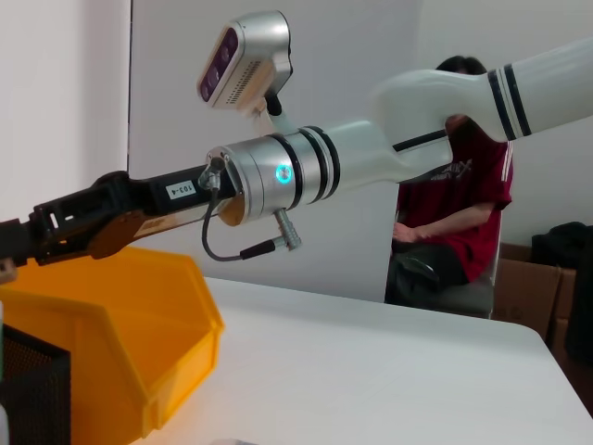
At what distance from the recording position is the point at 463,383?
583 millimetres

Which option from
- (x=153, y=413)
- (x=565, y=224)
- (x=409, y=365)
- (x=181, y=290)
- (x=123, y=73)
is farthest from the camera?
(x=565, y=224)

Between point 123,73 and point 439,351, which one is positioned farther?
point 123,73

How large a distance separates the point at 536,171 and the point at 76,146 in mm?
2496

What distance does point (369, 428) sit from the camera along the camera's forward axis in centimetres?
48.2

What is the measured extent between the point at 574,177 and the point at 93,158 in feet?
8.390

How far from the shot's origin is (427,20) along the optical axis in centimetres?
262.1

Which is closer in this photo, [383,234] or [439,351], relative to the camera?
[439,351]

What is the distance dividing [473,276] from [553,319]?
3.114 feet

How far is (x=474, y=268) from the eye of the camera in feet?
6.623

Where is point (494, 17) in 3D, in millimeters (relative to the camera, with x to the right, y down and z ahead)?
(922, -944, 2582)

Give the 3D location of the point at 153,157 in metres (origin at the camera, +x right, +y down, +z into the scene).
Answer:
(-0.199, -0.099, 0.822)

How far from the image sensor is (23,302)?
0.389m

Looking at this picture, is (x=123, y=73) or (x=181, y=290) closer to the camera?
(x=181, y=290)

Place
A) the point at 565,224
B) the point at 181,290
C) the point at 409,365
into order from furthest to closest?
the point at 565,224, the point at 409,365, the point at 181,290

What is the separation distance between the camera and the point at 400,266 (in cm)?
180.6

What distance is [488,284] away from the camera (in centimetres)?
213.0

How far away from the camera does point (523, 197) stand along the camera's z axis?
276.4cm

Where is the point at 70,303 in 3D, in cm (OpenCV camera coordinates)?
(-14.7, 5.2, 38.1)

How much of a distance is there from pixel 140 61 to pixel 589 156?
2.498 meters

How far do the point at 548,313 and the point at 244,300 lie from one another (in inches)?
92.49

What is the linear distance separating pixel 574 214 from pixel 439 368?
2.473 meters

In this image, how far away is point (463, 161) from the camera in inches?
81.06
